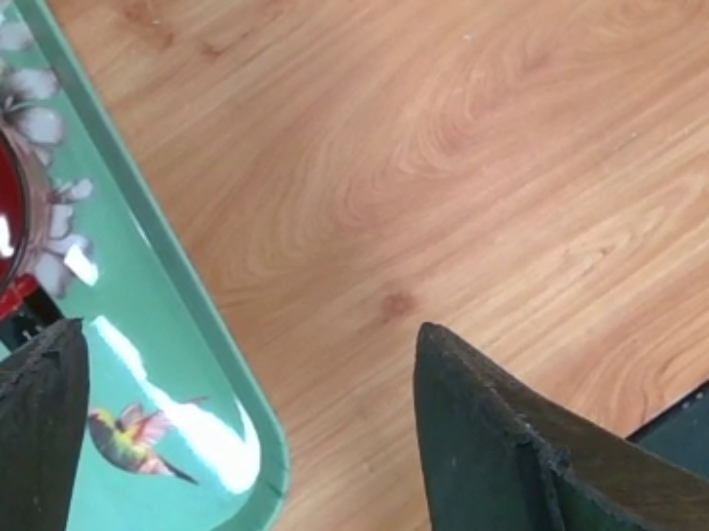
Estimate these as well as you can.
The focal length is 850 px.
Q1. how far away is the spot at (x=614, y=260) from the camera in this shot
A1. Estimated at 16.1 in.

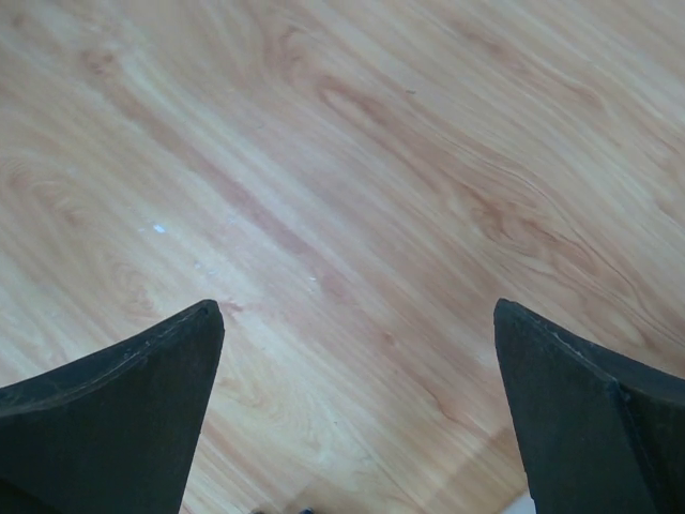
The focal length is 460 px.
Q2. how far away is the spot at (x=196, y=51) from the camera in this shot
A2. Estimated at 12.3 in.

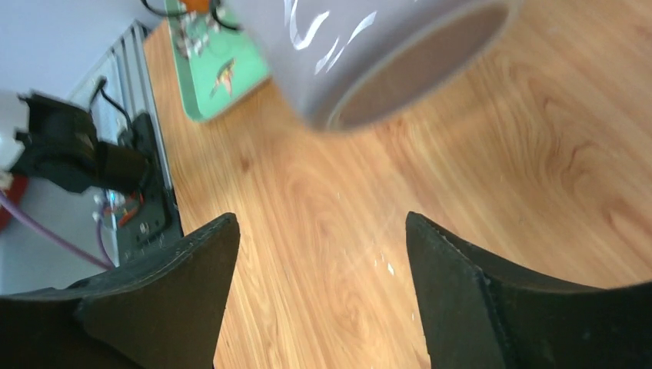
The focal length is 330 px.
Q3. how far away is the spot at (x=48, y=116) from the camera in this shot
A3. Estimated at 13.5 in.

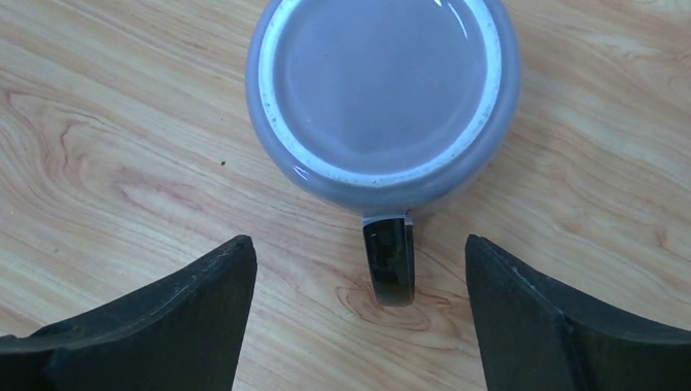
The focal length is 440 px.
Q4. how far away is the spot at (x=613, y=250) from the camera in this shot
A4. Estimated at 7.6 in.

